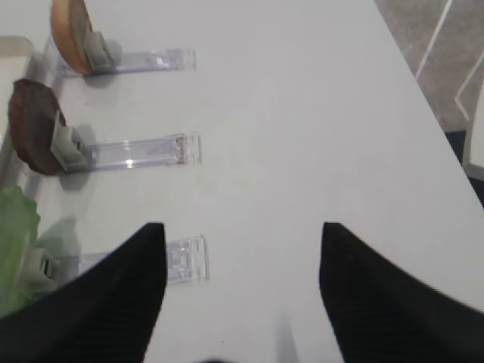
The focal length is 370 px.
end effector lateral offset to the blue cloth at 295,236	Not in this picture
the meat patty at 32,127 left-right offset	Left 17.6 centimeters
